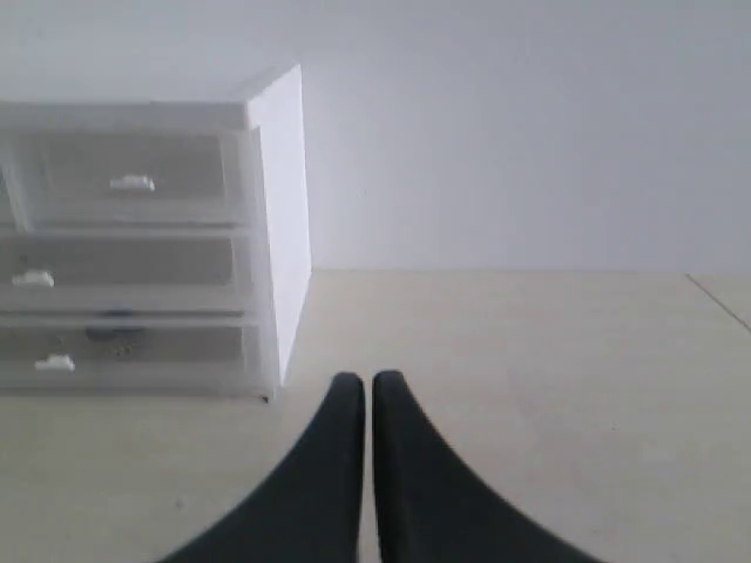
to line up with the gripper, the small white tab handle @ (55, 363) should go in the frame to the right.
Side of the drawer @ (48, 272) the gripper is on (as seen in the image): right
The vertical direction in the picture that takes the drawer @ (48, 272) to the small white tab handle @ (55, 363) is down.
